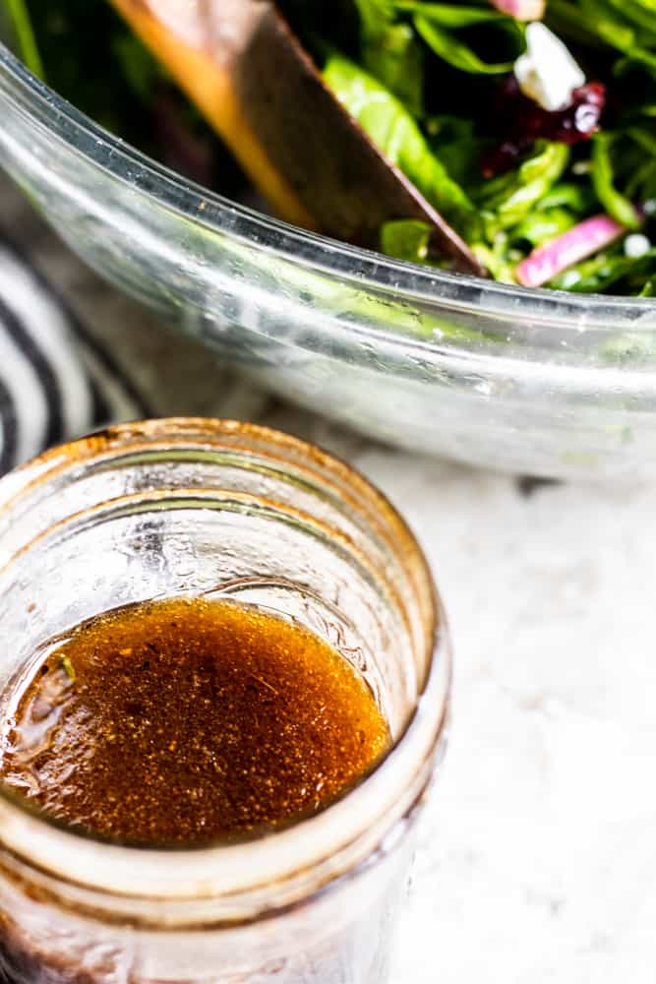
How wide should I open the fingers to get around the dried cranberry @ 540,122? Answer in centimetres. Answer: Approx. 1.3 cm
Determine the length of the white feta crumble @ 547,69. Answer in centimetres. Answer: Approx. 1.6 cm
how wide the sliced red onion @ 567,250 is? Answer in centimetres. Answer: Approx. 0.6 cm
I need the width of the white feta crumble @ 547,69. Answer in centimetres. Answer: Approx. 1.1 cm
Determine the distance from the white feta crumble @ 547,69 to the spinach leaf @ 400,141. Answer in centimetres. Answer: Approx. 3.0 cm
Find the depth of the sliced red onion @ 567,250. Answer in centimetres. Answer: Approx. 33.5 cm
